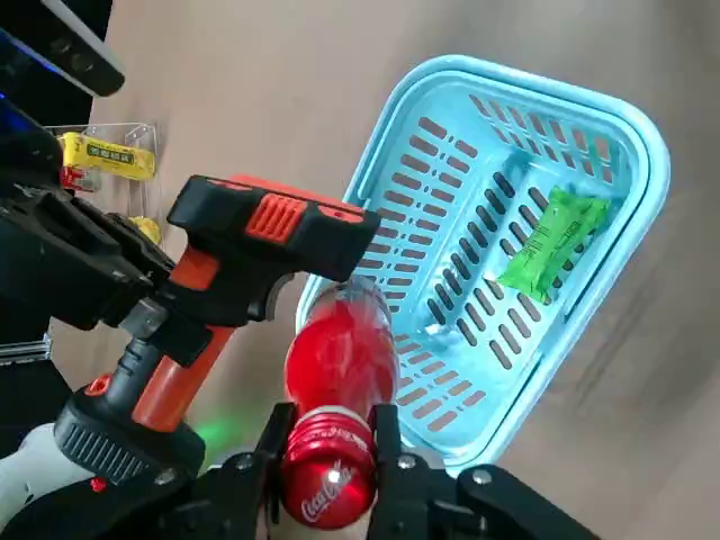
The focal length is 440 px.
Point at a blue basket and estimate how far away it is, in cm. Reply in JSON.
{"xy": [630, 125], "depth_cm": 28.5}
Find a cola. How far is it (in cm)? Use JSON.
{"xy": [340, 354], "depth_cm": 16.6}
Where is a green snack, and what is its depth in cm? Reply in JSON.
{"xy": [551, 241], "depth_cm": 44.0}
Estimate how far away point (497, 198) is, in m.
0.509
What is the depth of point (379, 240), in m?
0.459
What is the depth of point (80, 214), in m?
0.233
